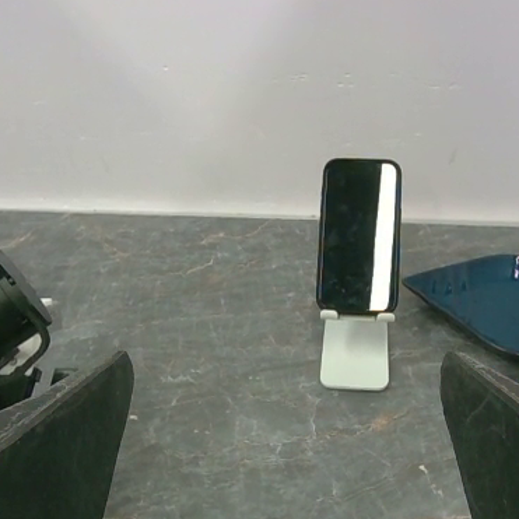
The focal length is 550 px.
A card covers exactly one half of the image, right or left. Which half must it be if the black phone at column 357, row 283 is showing?
Answer:
left
Relative to the black phone, is steering to the right a move toward or away from it?
Answer:
toward
